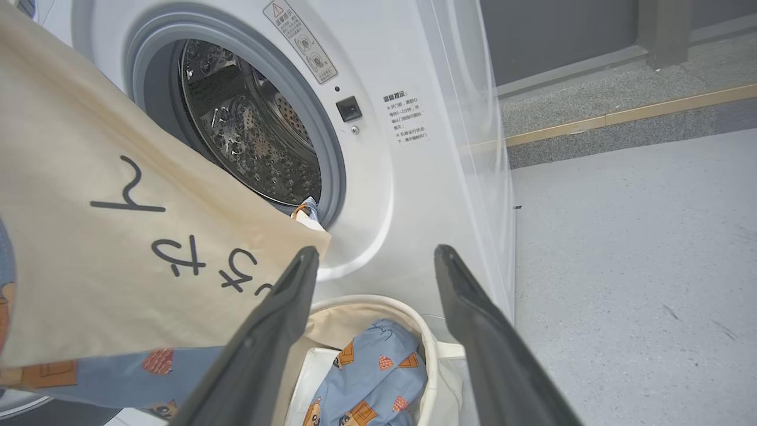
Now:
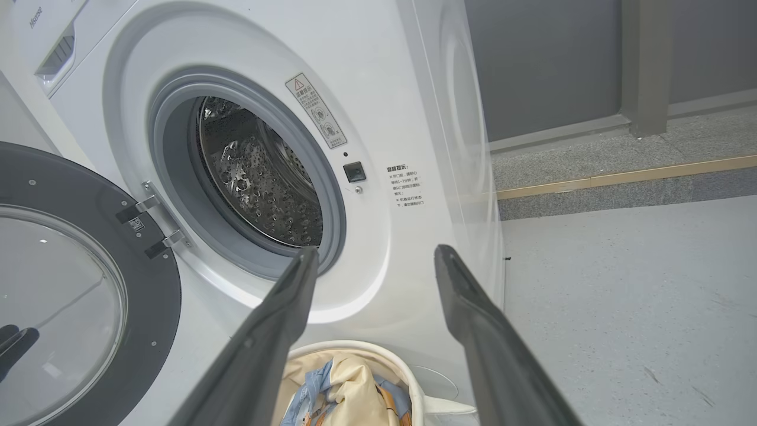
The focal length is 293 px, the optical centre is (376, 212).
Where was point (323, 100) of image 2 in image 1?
[306, 26]
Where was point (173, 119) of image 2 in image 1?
[150, 74]
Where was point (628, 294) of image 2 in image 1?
[646, 233]
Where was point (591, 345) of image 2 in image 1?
[607, 286]
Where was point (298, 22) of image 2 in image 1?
out of view
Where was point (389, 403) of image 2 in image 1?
[403, 350]
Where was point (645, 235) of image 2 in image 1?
[664, 173]
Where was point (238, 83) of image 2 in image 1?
[210, 19]
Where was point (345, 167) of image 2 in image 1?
[338, 104]
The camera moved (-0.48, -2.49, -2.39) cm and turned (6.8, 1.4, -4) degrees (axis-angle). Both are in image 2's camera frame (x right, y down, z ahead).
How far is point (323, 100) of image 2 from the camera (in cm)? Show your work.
Same point in image 1: (306, 26)
Lens distortion: small
Without the rotation = (306, 26) rotated by (-6.8, -1.4, 4) degrees = (314, 66)
Parallax in y = 66 − 100 = -34 px
Pixels from centre = 66 − 212 = -146 px
Depth = (focal length × move down − pixels from centre × move ahead) / parallax = (293 × (-2.49) − (-146) × (-2.39)) / (-34) = (-729.57 − 348.94) / (-34) = -1078.51 / (-34) = 31.7 cm
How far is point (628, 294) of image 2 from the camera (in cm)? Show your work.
Same point in image 1: (646, 233)
Lens distortion: too large to triangulate
Depth by eye ≈ 63.1 cm
